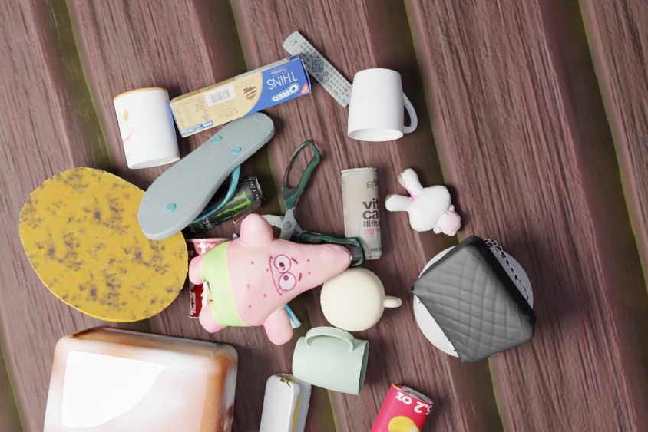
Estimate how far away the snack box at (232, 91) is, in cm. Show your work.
Edges: (174, 119), (307, 71)
Physical size ≈ 21.2 cm
Size in pixels = sqrt((307 - 174)^2 + (119 - 71)^2) = 141 px
Focal length ≈ 700 px
Distance = focal length * physical size / size in pixels = 700 * 21.2 / 141 = 105.2 cm
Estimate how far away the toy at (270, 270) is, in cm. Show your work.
Edges: (200, 323), (350, 255)
Physical size ≈ 23.5 cm
Size in pixels = sqrt((350 - 200)^2 + (323 - 255)^2) = 165 px
Distance = focal length * physical size / size in pixels = 700 * 23.5 / 165 = 99.7 cm
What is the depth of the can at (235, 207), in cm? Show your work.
Edges: (182, 231), (263, 192)
Physical size ≈ 13.7 cm
Size in pixels = sqrt((263 - 182)^2 + (231 - 192)^2) = 90 px
Distance = focal length * physical size / size in pixels = 700 * 13.7 / 90 = 106.6 cm
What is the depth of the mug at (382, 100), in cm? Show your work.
Edges: (382, 68), (382, 141)
Physical size ≈ 10.9 cm
Size in pixels = 141 - 68 = 73 px
Distance = focal length * physical size / size in pixels = 700 * 10.9 / 73 = 104.5 cm
